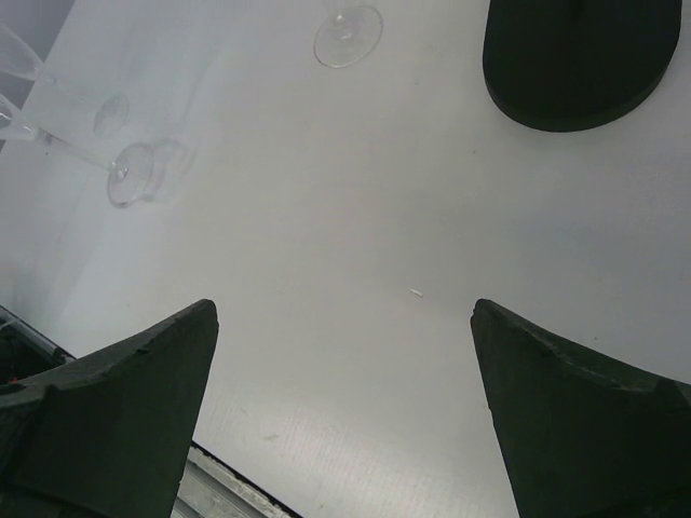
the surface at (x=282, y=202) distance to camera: 37.6 cm
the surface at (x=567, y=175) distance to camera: 28.6 cm
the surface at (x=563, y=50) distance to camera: 29.4 cm
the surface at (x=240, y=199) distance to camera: 39.7 cm
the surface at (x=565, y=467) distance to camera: 8.6 cm
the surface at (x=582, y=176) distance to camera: 28.2 cm
